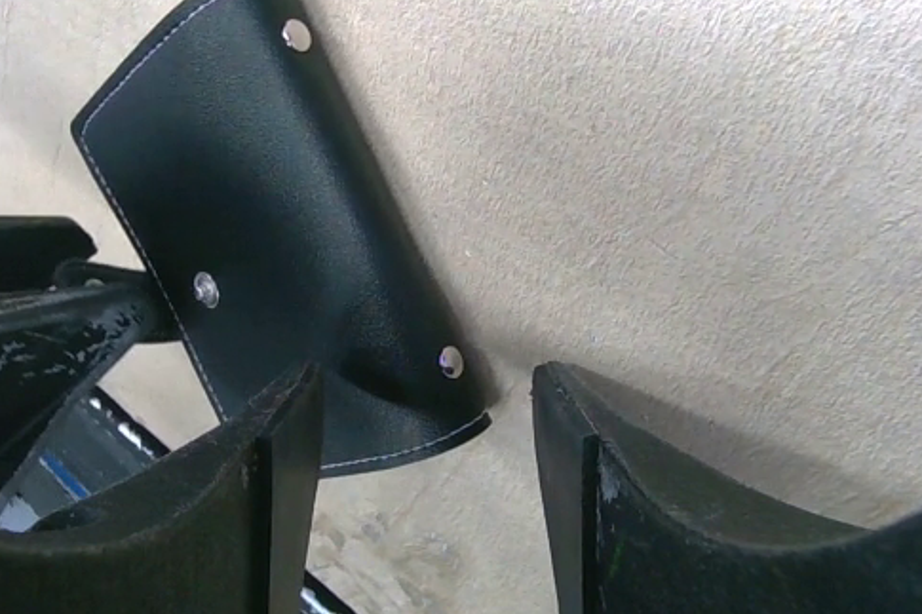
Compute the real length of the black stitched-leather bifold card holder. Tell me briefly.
That's around 10.5cm.
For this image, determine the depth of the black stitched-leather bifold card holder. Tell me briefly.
About 15.7cm.
